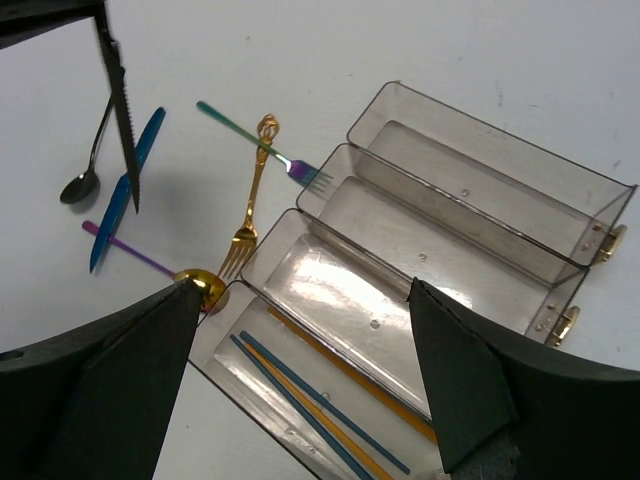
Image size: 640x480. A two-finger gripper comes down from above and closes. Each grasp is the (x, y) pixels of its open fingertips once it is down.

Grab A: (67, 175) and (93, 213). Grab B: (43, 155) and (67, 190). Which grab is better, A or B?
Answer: A

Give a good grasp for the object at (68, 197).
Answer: [[72, 177], [95, 206]]

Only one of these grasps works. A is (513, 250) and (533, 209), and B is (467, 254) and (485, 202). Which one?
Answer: B

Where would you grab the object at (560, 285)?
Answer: [[435, 233], [477, 200]]

